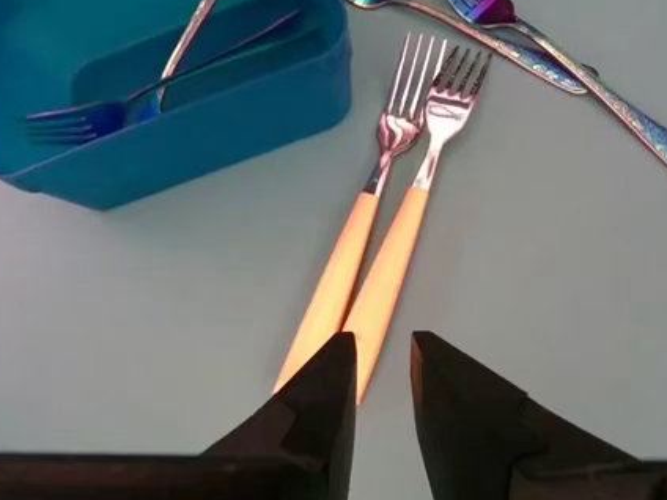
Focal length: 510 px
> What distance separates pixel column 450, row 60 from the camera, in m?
0.278 meters.
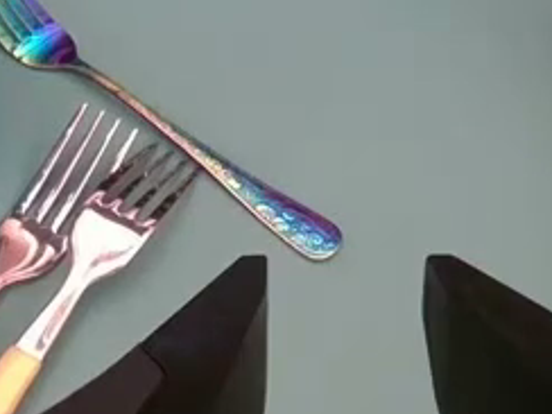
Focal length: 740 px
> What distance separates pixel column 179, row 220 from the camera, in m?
0.258 meters.
